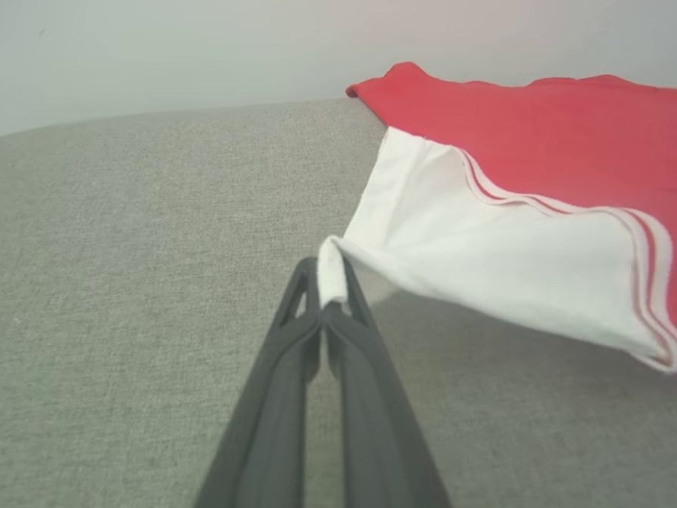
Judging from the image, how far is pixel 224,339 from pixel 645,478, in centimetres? It's about 17.4 centimeters.
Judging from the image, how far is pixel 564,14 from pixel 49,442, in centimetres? It's about 70.9 centimeters.
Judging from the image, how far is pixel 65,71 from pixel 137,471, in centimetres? It's about 56.8 centimeters.
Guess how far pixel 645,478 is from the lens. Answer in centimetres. It's 13.2 centimeters away.
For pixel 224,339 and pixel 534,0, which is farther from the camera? Pixel 534,0, it's more distant.
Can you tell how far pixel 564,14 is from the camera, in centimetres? About 50.9 centimeters.
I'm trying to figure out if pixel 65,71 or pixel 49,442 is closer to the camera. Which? Pixel 49,442 is closest.
